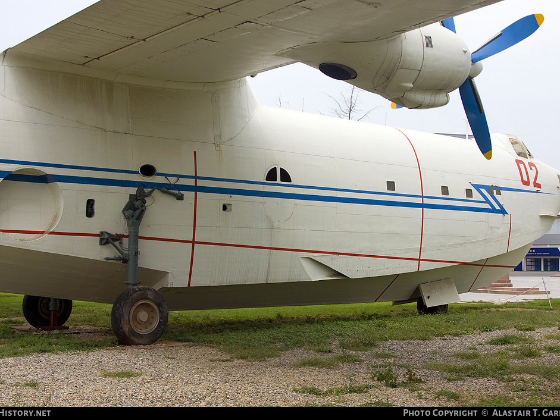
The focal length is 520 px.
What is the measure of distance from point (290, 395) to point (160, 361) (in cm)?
199

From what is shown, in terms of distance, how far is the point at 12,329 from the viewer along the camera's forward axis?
8.59m

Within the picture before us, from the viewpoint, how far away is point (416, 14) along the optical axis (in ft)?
17.5

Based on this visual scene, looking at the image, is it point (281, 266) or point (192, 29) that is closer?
point (192, 29)

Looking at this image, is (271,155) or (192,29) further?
(271,155)

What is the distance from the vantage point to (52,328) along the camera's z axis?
8.85m

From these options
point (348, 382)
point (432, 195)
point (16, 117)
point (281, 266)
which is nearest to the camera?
point (348, 382)

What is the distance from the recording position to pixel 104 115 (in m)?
7.45

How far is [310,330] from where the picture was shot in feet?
30.6

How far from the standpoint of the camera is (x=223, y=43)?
19.9ft

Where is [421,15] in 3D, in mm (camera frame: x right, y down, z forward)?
(1459, -2007, 5359)

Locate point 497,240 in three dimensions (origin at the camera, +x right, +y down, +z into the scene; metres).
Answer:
(4.73, 0.67, 11.28)

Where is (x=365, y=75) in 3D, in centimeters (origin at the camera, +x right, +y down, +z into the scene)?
(108, -169, 655)

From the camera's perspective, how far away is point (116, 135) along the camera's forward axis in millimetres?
7462

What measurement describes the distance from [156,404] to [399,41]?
16.1 ft

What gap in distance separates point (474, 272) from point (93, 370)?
8685 millimetres

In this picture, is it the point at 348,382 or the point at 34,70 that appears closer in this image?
the point at 348,382

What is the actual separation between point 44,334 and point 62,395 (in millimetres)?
3882

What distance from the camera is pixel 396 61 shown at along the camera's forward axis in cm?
649

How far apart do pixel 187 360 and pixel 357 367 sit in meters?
2.10

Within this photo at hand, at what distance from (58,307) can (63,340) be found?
1860 millimetres

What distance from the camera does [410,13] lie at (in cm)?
532

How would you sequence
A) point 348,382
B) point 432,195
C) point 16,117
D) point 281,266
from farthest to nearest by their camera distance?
point 432,195, point 281,266, point 16,117, point 348,382
